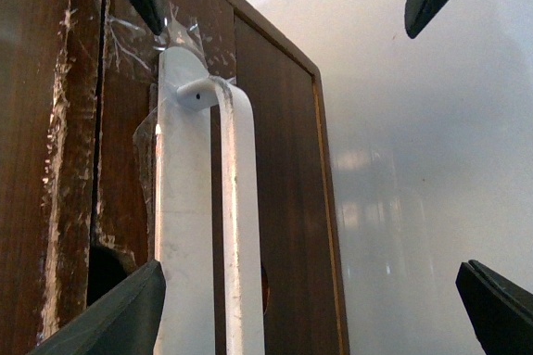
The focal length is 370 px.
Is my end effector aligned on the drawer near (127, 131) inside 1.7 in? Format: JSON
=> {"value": false}
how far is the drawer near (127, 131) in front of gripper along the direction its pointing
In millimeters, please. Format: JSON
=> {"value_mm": 52}
